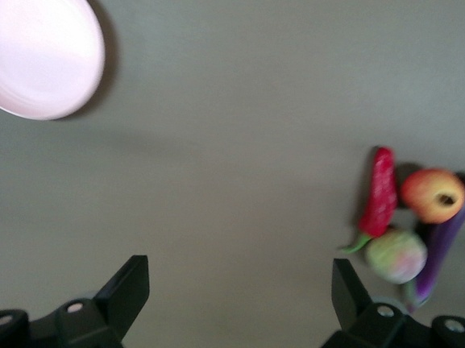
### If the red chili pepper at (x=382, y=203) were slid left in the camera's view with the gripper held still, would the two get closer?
yes

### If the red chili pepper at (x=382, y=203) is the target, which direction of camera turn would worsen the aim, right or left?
left

